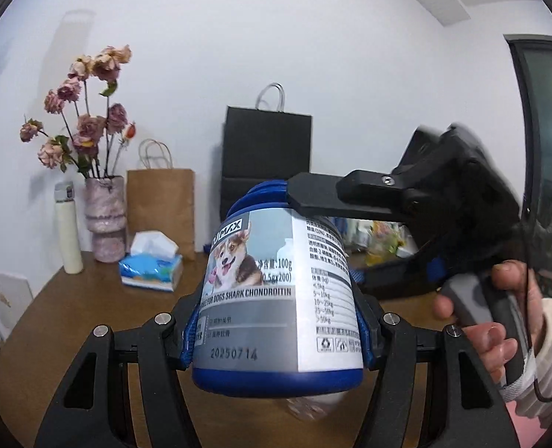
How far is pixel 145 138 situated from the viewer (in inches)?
22.03

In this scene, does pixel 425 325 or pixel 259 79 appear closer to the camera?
pixel 425 325

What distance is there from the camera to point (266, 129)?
22.62 inches

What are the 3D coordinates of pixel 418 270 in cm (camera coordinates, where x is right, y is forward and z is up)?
(10.5, 14.2, -3.5)

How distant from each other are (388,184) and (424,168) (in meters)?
0.02

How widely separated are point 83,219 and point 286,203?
2.406 ft

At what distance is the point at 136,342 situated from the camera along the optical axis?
0.06m

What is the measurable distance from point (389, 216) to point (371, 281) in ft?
0.27

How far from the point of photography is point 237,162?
22.71 inches

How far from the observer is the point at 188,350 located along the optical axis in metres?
0.06

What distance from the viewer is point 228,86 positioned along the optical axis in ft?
2.00

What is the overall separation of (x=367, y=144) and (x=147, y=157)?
0.82 meters

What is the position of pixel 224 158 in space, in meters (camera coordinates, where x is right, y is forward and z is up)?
(-0.135, 0.565, 0.171)

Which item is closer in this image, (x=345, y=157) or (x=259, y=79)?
(x=259, y=79)

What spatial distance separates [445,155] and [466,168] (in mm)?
12

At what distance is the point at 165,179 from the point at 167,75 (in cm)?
33.3

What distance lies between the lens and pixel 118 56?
10.16 inches

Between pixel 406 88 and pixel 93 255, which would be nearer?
pixel 93 255

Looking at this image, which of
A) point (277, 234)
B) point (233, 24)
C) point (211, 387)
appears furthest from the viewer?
point (233, 24)

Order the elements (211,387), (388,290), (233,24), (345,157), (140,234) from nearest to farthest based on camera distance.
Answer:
(211,387) → (388,290) → (140,234) → (233,24) → (345,157)

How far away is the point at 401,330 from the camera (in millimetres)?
64

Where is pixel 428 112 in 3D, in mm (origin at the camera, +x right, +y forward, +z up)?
(878, 969, 629)

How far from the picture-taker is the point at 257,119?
563 millimetres
